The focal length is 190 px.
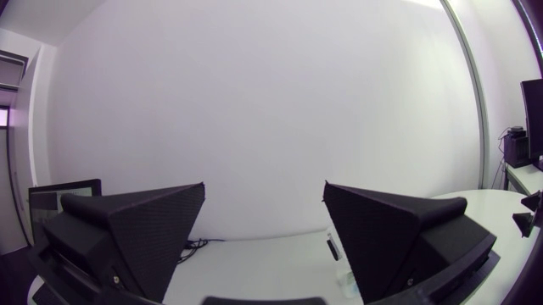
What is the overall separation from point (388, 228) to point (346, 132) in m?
0.786

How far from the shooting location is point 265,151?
2.620 ft

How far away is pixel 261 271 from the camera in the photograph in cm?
56.5

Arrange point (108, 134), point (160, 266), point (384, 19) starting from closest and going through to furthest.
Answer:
point (160, 266) < point (384, 19) < point (108, 134)

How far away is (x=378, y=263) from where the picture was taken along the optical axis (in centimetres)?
5.1

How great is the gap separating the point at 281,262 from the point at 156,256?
0.703 meters

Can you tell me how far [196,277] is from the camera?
0.541 metres

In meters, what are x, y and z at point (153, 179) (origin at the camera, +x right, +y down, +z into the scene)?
(-0.552, 0.207, 0.842)

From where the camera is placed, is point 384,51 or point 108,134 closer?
point 384,51

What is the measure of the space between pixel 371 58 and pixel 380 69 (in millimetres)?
68

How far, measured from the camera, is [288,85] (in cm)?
77.1

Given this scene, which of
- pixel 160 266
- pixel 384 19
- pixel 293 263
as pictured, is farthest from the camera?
pixel 384 19

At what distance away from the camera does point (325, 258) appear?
1.880 feet

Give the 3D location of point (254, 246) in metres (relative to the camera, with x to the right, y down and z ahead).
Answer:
(-0.038, 0.480, 0.752)

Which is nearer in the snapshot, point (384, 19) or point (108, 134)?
point (384, 19)

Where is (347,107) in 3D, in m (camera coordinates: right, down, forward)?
(0.359, -0.133, 0.763)

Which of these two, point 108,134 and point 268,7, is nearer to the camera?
point 268,7

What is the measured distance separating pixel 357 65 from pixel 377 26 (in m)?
0.257

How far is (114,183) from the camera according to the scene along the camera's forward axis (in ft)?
2.834

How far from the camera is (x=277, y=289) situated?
1.501ft

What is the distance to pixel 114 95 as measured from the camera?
81.9cm

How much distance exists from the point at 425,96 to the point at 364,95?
407mm

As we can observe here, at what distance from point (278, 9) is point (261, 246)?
1.055 m
